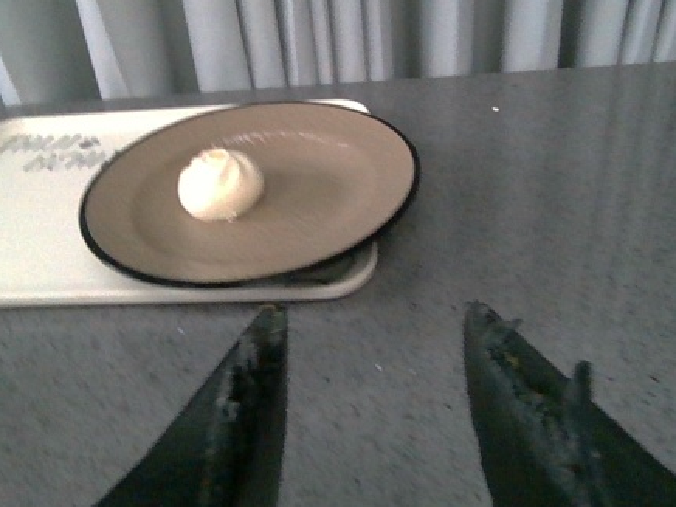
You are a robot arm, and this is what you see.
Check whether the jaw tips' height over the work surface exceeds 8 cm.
Yes

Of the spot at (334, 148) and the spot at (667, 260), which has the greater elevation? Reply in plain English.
It's the spot at (334, 148).

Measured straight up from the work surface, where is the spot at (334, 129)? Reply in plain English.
Its height is 4.2 cm.

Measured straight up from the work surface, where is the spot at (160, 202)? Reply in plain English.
It's 3.4 cm up.

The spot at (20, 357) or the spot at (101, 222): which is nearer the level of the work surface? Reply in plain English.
The spot at (20, 357) is lower.

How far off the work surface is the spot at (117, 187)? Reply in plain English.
Its height is 4.8 cm.

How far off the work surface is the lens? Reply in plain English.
The camera is at 25.9 cm.

